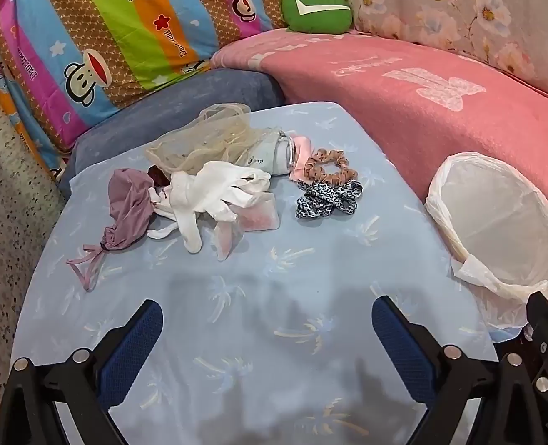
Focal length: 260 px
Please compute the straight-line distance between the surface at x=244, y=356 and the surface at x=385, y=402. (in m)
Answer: It comes to 0.133 meters.
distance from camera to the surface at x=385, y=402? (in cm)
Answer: I'd estimate 16.1 centimeters.
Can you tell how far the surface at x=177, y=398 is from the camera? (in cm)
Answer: Estimated at 18.7 centimeters.
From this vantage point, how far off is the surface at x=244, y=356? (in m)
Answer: That's 0.210 meters.
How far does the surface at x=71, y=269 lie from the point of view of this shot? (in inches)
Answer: It's roughly 12.5 inches from the lens.
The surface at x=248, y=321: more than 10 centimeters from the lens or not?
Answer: yes
